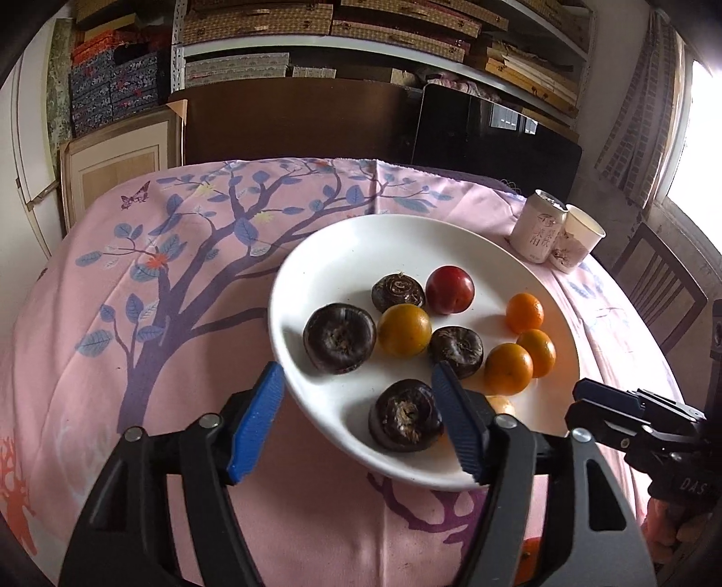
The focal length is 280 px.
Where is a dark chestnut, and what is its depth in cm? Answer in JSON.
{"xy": [339, 333], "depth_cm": 15.9}
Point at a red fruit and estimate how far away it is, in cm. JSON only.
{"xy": [450, 286], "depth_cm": 20.7}
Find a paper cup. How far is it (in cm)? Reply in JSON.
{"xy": [580, 235], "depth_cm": 27.7}
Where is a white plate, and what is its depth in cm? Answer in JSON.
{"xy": [339, 262], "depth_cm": 24.2}
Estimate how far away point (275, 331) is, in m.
0.156
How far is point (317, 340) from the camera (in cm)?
15.8
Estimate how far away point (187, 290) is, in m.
0.211
